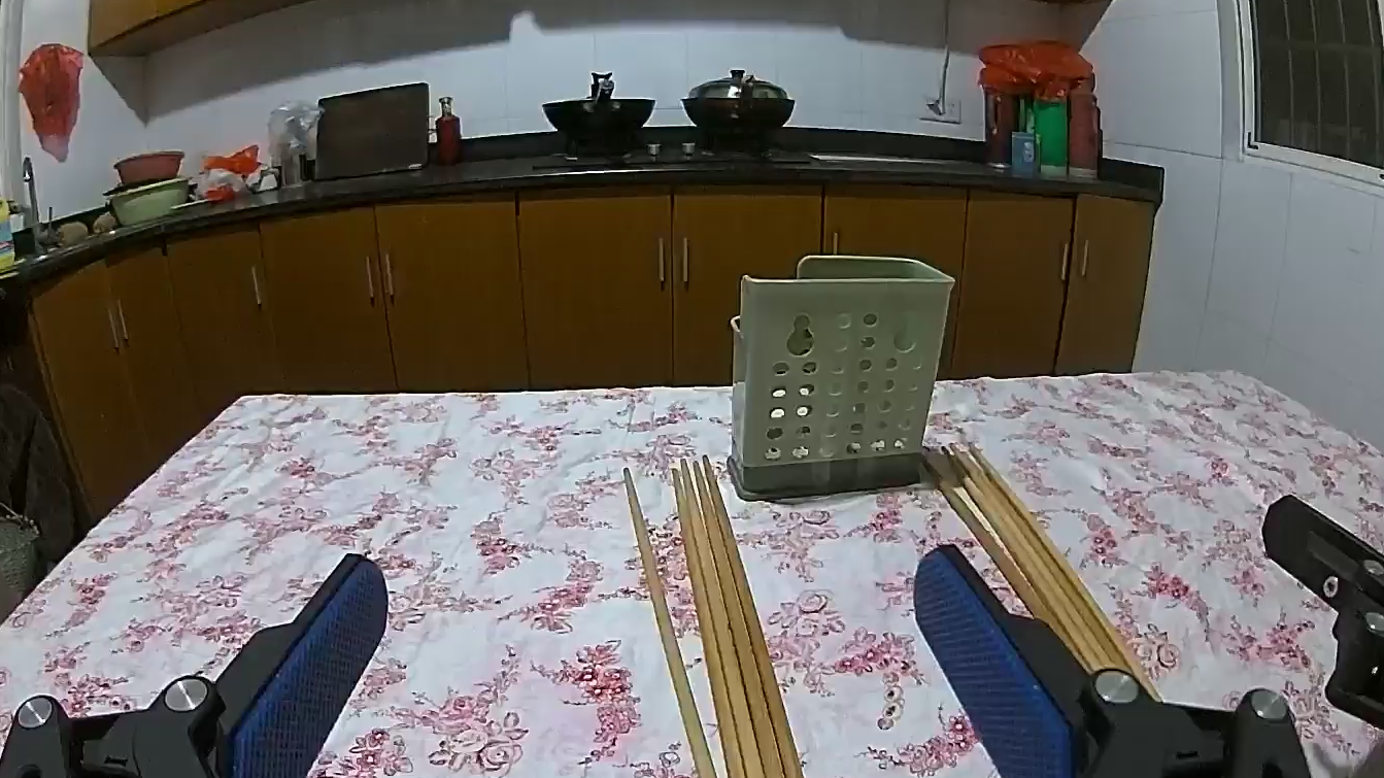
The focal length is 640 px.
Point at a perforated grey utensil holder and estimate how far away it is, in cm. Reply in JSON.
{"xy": [834, 348], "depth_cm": 37.2}
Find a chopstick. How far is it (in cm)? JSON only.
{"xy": [650, 567], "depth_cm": 34.1}
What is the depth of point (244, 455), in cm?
45.1
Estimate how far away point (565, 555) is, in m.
0.353
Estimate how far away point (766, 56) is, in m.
1.916
